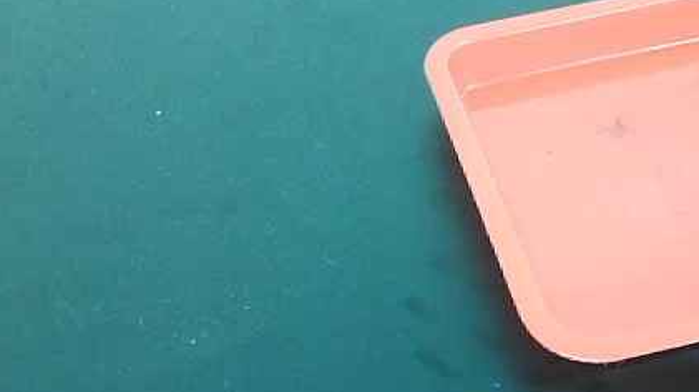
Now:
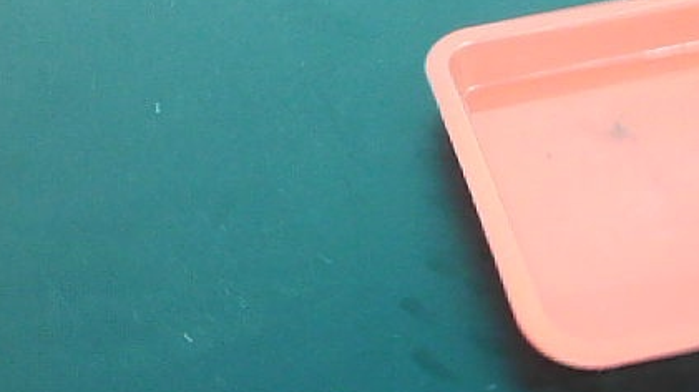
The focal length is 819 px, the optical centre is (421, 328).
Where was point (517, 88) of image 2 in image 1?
[517, 86]
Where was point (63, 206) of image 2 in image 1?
[66, 212]
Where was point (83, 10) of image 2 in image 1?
[83, 17]
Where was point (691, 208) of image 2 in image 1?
[694, 202]
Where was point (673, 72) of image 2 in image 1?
[673, 66]
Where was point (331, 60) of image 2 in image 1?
[330, 62]
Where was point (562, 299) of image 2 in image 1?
[565, 295]
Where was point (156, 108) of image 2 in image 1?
[157, 113]
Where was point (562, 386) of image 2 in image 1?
[567, 382]
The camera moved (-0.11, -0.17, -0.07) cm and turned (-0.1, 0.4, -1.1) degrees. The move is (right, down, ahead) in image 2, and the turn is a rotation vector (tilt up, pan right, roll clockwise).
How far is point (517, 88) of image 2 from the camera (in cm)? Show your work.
Same point in image 1: (517, 86)
Lens distortion: small
Corrected for the turn = (517, 86) rotated by (0.1, -0.4, 1.1) degrees = (516, 86)
Disparity in y = 86 - 88 = -2 px, too small to triangulate
Depth: about 53.8 cm
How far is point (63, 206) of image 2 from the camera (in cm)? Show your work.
Same point in image 1: (66, 212)
Lens distortion: small
Corrected for the turn = (66, 212) rotated by (0.1, -0.4, 1.1) degrees = (61, 203)
Disparity in y = 203 - 206 = -3 px, too small to triangulate
Depth: about 48.9 cm
